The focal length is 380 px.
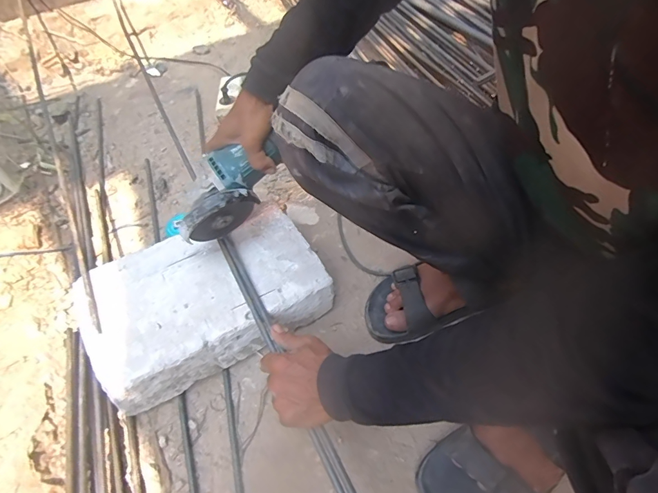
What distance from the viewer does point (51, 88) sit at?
108.0cm

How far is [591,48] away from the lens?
196 mm

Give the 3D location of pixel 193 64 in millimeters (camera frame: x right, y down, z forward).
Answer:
(-391, -526, 1100)

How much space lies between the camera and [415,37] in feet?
2.880

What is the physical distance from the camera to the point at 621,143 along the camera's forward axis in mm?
193

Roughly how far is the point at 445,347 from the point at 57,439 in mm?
530

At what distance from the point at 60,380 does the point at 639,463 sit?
667 mm

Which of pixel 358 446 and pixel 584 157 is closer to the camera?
pixel 584 157

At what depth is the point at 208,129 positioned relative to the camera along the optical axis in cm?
91.6

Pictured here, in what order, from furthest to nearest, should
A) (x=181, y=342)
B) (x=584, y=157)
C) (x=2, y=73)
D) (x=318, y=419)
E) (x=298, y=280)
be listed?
(x=2, y=73)
(x=298, y=280)
(x=181, y=342)
(x=318, y=419)
(x=584, y=157)

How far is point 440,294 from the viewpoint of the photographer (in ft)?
1.811

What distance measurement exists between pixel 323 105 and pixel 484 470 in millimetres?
435

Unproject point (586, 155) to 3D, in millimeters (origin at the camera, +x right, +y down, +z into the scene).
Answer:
(160, -56, 227)

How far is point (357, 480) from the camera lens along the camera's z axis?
0.470 m

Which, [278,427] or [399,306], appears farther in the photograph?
[399,306]

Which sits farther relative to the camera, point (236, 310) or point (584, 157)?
point (236, 310)

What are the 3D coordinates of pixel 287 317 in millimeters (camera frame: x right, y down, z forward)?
(-58, 103, 544)

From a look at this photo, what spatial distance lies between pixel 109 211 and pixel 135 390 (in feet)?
1.458

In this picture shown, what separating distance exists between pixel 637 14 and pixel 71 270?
814 mm

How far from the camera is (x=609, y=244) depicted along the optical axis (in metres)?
0.247

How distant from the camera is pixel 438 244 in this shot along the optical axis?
0.416 m

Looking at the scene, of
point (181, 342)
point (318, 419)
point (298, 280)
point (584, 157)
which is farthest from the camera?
point (298, 280)

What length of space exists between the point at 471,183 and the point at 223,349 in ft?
1.233
